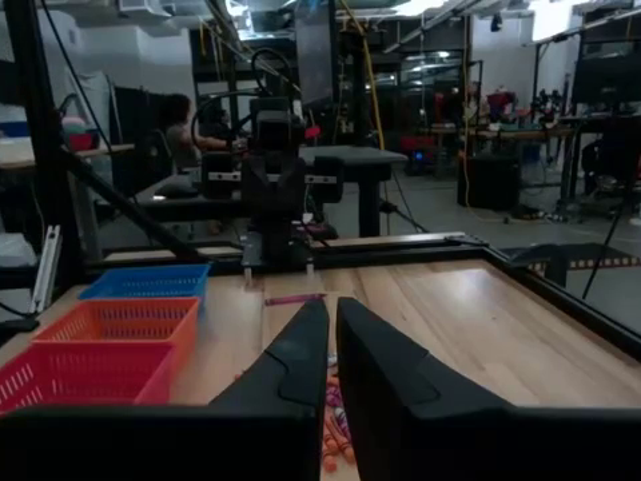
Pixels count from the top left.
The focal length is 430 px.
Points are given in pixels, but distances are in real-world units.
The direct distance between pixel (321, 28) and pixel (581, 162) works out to 13.4 ft.
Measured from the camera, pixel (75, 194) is 2.3 ft away.
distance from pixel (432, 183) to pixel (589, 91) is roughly 6.0 ft
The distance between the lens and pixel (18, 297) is 2.4 ft.
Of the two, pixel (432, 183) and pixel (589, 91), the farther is pixel (432, 183).
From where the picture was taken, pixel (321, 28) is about 3.6 ft away.
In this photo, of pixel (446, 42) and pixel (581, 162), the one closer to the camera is pixel (581, 162).
